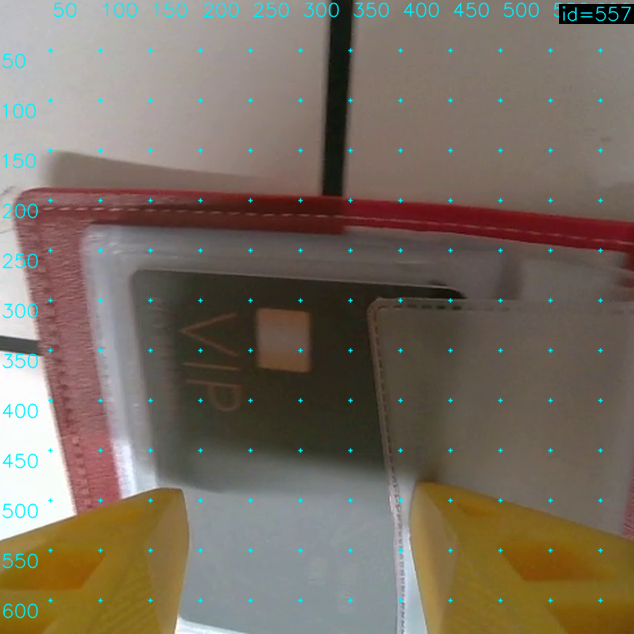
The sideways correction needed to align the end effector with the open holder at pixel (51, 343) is 0.048 m left.
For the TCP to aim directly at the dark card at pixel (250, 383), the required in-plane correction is 0.008 m left and 0.023 m up.
